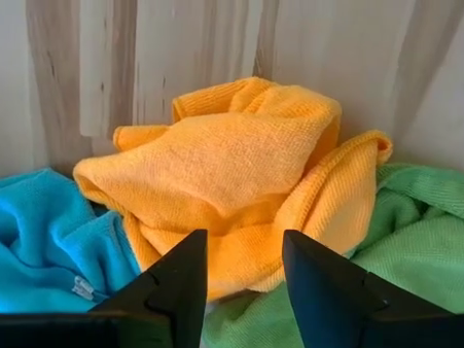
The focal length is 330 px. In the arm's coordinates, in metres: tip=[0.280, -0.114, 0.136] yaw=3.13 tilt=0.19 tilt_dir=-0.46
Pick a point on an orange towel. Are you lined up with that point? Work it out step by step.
Orange towel: pixel (227, 165)
Going straight down, the gripper lands at: (265, 178)
Error right in the image ≈ -0.022 m
Error up in the image ≈ 0.009 m
Image right, in the arm's axes = (cos(yaw), sin(yaw)) = (cos(3.13), sin(3.13)) = (-1.000, 0.012)
Image up, in the arm's axes = (-sin(yaw), cos(yaw)) = (-0.012, -1.000)
Move = error right × image right + error up × image up = -0.022 × (-1.000, 0.012) + 0.009 × (-0.012, -1.000) = (0.022, -0.009) m
Goal = tip + move = (0.280, -0.114) + (0.022, -0.009) = (0.302, -0.123) m
Length of the move = √(0.022² + (-0.009)²) = 0.024 m
Lined up (within 0.02 m)? 0.024 ≥ 0.02, so no
